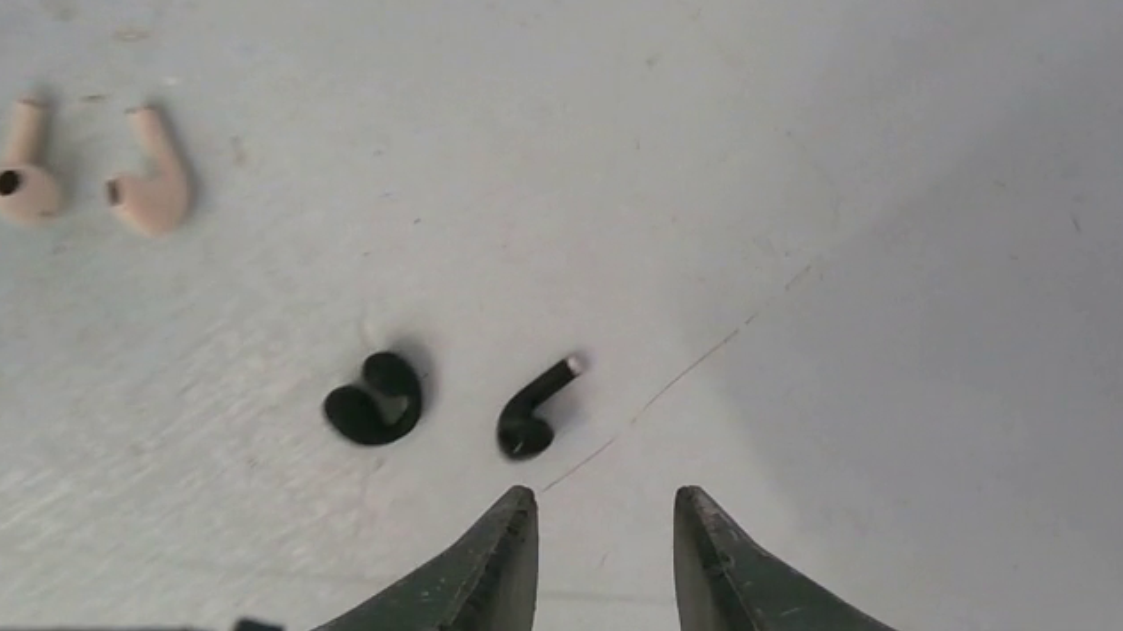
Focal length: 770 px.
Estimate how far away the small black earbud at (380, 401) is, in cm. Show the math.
True size ≈ 2.6 cm
Edge pixels: (344, 435), (415, 371)
Size in the image = √((415 - 344)² + (435 - 371)²) = 96 px
Depth = focal length · true size / size in the image = 770 · 2.6 / 96 = 20.9 cm
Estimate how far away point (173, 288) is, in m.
0.204
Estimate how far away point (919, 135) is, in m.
0.192
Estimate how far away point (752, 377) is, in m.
0.209
